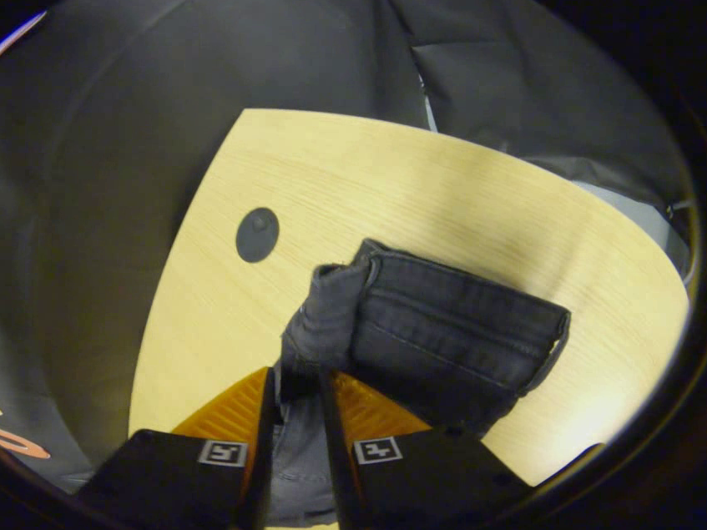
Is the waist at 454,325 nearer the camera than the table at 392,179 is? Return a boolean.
true
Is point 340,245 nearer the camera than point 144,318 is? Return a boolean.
true
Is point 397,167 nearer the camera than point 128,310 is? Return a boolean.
true
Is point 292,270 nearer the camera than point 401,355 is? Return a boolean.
false
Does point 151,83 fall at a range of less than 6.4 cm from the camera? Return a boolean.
false
